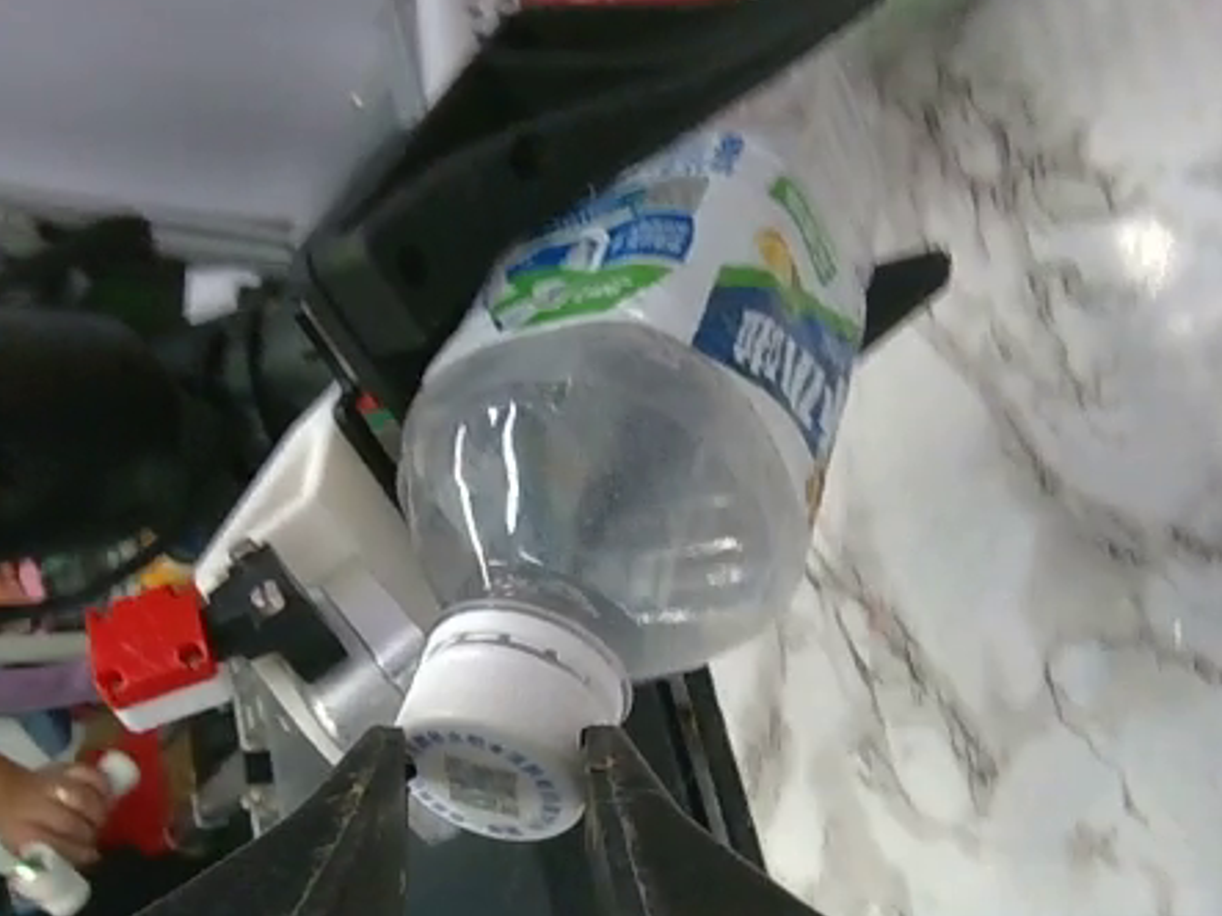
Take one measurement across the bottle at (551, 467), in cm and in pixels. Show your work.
Real span ≈ 6.7 cm
Opposite edges: (406, 431), (808, 532)
Span in the image = √((808 - 406)² + (532 - 431)²) = 414 px
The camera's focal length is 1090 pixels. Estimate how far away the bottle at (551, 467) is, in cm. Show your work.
Depth = focal length · real span / span in the image = 1090 · 6.7 / 414 = 17.6 cm
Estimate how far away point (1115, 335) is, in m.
0.315
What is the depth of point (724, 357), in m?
0.167
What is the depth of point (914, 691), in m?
0.379
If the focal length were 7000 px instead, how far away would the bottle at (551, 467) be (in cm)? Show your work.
Depth = focal length · real span / span in the image = 7000 · 6.7 / 414 = 113.3 cm
